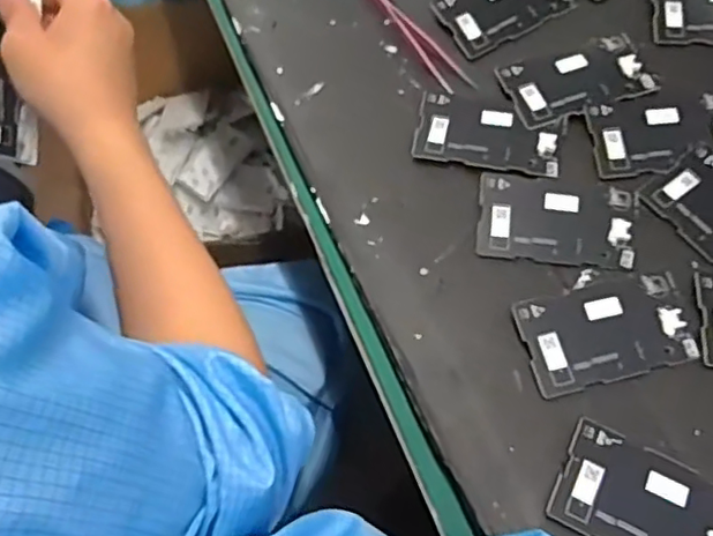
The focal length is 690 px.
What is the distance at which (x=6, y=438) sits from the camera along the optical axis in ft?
0.741

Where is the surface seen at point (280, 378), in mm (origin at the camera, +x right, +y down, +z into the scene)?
(-63, 92, 575)

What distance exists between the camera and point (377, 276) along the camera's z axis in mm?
430

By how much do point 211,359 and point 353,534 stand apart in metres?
0.116

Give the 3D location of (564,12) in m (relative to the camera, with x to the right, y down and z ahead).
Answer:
(0.156, -0.192, 0.516)

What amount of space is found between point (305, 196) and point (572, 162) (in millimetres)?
180

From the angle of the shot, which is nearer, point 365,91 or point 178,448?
point 178,448

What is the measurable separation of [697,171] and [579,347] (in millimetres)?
147

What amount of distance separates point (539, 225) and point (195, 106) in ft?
2.281

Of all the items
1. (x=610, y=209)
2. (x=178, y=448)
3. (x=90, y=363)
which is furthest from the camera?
(x=610, y=209)

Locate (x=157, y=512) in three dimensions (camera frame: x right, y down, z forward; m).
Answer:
(-0.085, 0.104, 0.295)

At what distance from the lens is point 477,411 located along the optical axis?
0.392m

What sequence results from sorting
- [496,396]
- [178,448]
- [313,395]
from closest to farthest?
1. [178,448]
2. [496,396]
3. [313,395]

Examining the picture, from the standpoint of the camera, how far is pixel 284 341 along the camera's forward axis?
0.604 metres

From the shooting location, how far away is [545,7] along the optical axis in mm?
517

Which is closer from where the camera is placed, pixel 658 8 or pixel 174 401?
pixel 174 401

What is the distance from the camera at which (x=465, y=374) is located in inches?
15.86

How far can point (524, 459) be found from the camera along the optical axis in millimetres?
375

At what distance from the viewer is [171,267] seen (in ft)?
1.295

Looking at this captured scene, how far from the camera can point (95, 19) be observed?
1.286 feet

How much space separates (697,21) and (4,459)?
0.515 metres

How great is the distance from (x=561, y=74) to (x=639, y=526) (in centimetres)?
29.9

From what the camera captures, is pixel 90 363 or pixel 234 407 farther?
pixel 234 407
